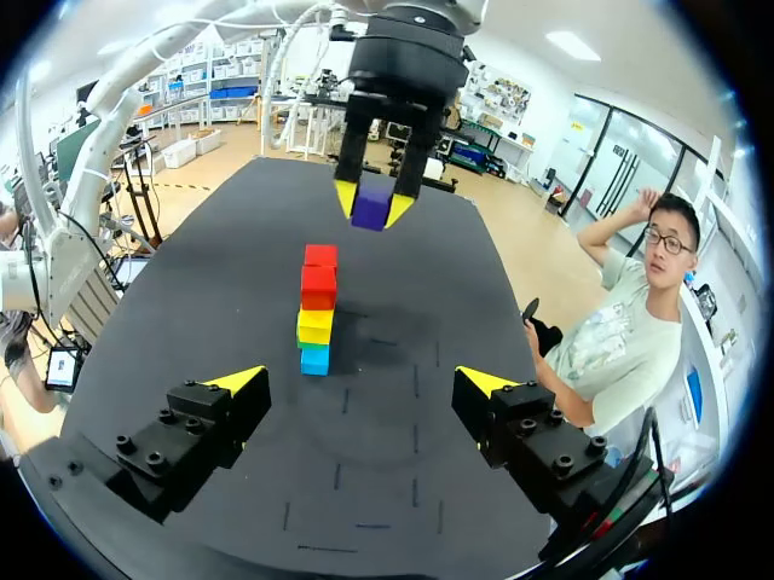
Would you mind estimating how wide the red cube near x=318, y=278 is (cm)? 2.9
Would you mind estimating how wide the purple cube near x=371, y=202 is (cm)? 3.2
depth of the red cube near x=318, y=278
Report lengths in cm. 22.4
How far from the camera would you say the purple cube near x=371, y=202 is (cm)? 22.2
